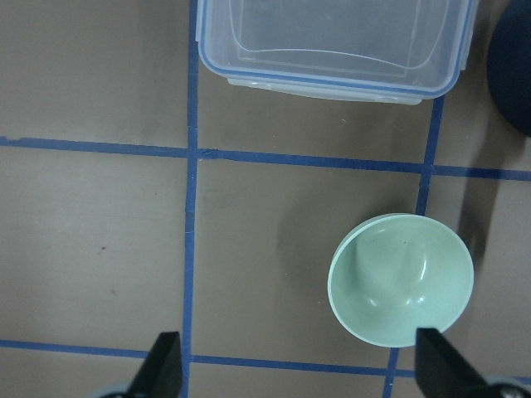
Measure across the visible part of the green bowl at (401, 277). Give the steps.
Real size ≈ 13.3 cm
Opposite edges: (328, 280), (473, 280)
Size in pixels = 473 - 328 = 145 px
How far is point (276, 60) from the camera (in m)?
0.29
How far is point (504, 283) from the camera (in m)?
0.41
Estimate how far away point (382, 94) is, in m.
0.29
